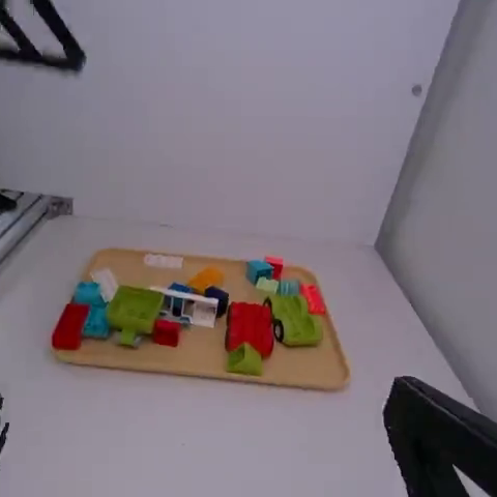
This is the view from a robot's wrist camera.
Input: Does the red block at (x=65, y=339) lie left or right of the jaws?
Output: left
Input: Determine the axial distance between the fingertips and the green block at (x=245, y=361). [centimetres] Just the number.
Output: 31.1
Input: Which way is the green block at (x=245, y=361), left or right of the gripper jaws?
Output: right
Input: Along the gripper's forward direction, how far do the fingertips have left to the red block at (x=65, y=339) (centimetres)? Just the number.
Output: 33.3
